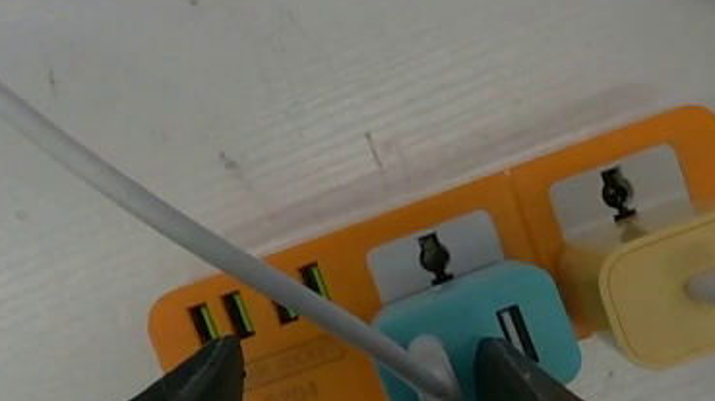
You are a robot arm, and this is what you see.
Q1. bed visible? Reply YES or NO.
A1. NO

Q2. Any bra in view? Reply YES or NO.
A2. NO

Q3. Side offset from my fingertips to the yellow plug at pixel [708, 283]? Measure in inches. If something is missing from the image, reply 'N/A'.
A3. right: 2.6 inches

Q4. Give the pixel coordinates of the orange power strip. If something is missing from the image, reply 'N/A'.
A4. [310, 370]

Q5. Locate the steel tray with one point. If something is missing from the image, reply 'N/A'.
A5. N/A

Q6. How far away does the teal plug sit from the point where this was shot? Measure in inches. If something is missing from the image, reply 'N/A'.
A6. 6.0 inches

